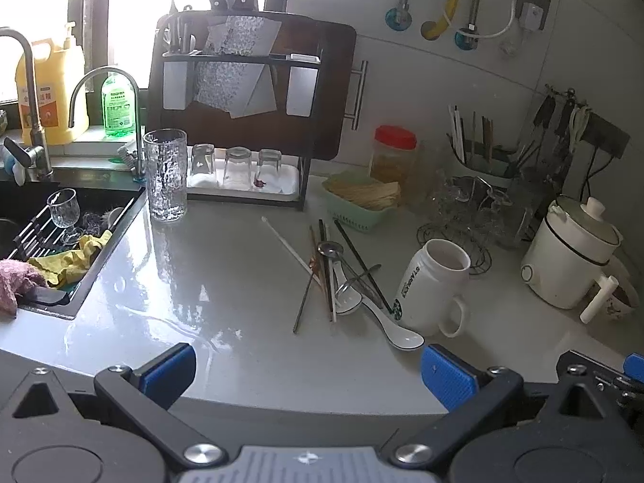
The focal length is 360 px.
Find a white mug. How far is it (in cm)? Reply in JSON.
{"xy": [434, 286], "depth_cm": 44.6}
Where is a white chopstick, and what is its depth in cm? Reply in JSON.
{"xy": [286, 244], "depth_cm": 61.5}
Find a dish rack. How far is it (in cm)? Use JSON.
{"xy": [239, 122], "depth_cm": 63.5}
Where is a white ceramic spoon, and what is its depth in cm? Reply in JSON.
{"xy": [399, 332], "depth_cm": 48.7}
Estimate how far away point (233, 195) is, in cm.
68.1
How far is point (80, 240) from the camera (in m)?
0.574
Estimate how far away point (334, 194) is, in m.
0.649
